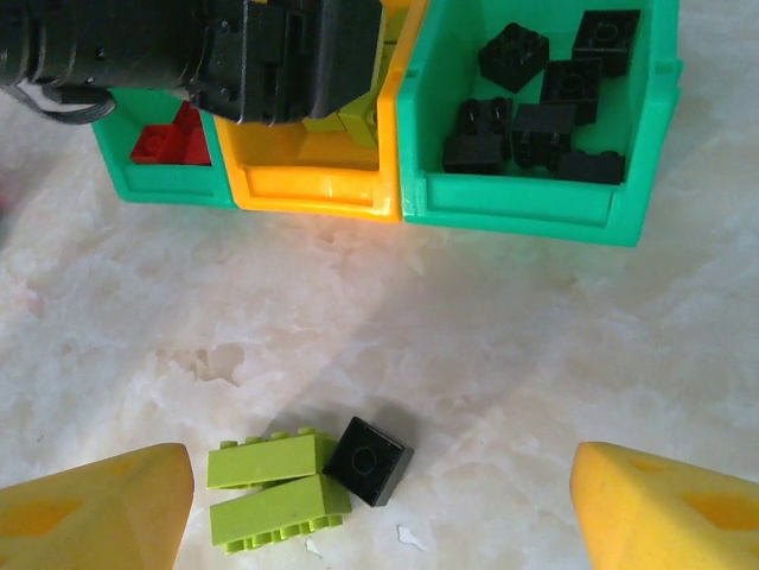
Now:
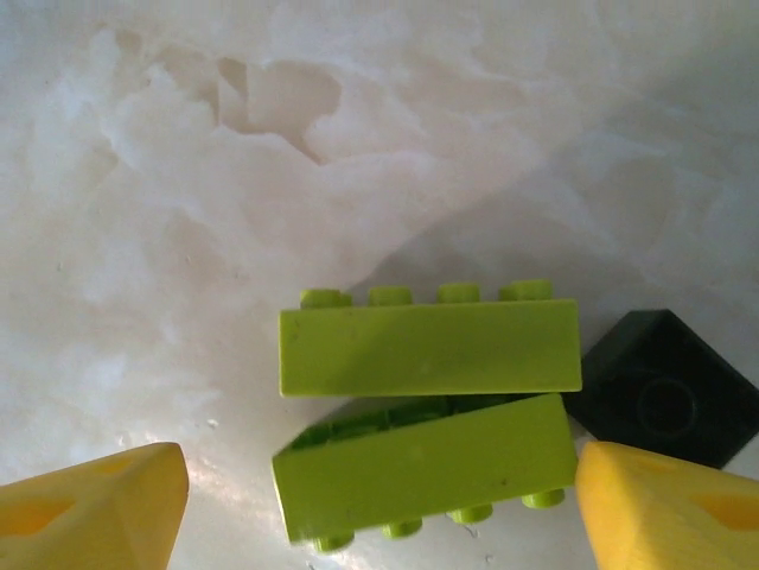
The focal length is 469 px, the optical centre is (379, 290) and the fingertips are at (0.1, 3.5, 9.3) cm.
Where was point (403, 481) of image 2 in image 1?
[255, 516]
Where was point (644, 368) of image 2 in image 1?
[350, 446]
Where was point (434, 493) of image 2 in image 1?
[268, 520]
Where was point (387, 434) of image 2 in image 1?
[252, 495]
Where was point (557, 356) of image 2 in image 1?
[307, 455]
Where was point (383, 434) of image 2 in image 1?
[251, 495]
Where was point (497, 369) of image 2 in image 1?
[286, 466]
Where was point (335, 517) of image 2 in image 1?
[230, 532]
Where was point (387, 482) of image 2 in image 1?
[249, 517]
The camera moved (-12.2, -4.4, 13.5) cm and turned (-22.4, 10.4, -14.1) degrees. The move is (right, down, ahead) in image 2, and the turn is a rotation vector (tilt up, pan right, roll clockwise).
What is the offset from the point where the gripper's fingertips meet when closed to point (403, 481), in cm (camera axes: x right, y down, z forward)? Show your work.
Same point in image 1: (255, 516)
Lens distortion: small
Corrected for the turn = (255, 516) rotated by (22.4, -10.4, 14.1) degrees = (145, 281)
Parallax in x = 145 - 403 = -258 px
Pixels from centre = 145 - 379 = -234 px
Depth = (focal length * move right - pixels from centre * move ahead) / parallax = (469 * (-12.2) - (-234) * 13.5) / (-258) = (-5721.8 - (-3159)) / (-258) = -2562.8 / (-258) = 9.9 cm
Right of the camera = (x - centre x) * depth / focal length = (403 - 379) * 9.9 / 469 = 0.5 cm
Down from the camera = (y - centre y) * depth / focal length = (481 - 290) * 9.9 / 469 = 4.0 cm
From the fingertips = (right, down, depth) - fingertips = (0.5, 4.0, 9.9) - (0.1, 3.5, 9.3) = (0.4, 0.5, 0.6) cm
Between the fingers? yes
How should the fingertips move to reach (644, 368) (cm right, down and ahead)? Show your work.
Same point in image 1: (350, 446)
Lens distortion: small
Corrected for the turn = (350, 446) rotated by (22.4, -10.4, 14.1) degrees = (251, 238)
Parallax in x = 251 - 644 = -393 px
Pixels from centre = 251 - 379 = -128 px
Depth = (focal length * move right - pixels from centre * move ahead) / parallax = (469 * (-12.2) - (-128) * 13.5) / (-393) = (-5721.8 - (-1728)) / (-393) = -3993.8 / (-393) = 10.2 cm
Right of the camera = (x - centre x) * depth / focal length = (644 - 379) * 10.2 / 469 = 5.8 cm
Down from the camera = (y - centre y) * depth / focal length = (368 - 290) * 10.2 / 469 = 1.7 cm
From the fingertips = (right, down, depth) - fingertips = (5.8, 1.7, 10.2) - (0.1, 3.5, 9.3) = (5.7, -1.8, 0.9) cm
Between the fingers? no
